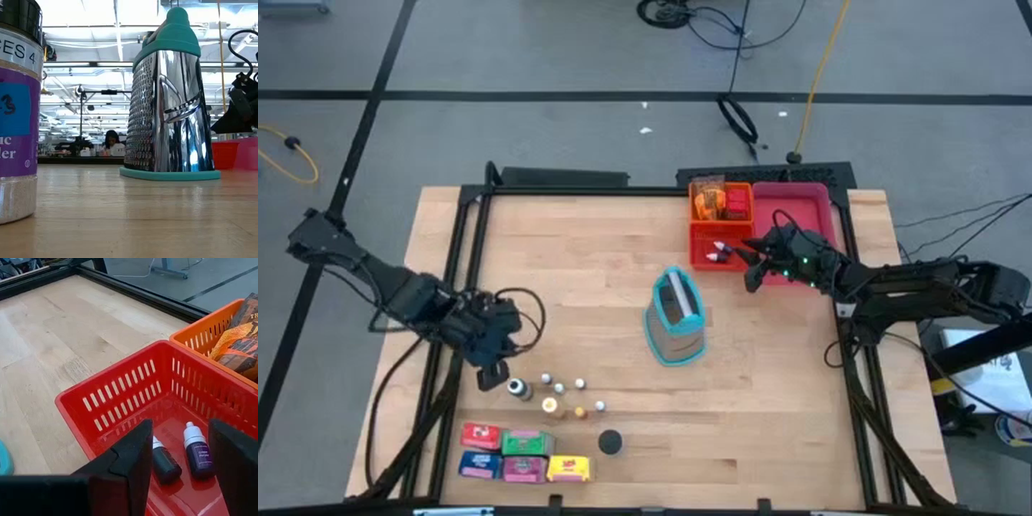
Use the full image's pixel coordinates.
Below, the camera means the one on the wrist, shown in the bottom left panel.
Gripper needs to go left or right to reach the red basket at pixel 142,387? Tell me briefly. Going by the photo, left.
Forward gap along the approach axis between gripper tips and the red basket at pixel 142,387? Tell me briefly. 0.113 m.
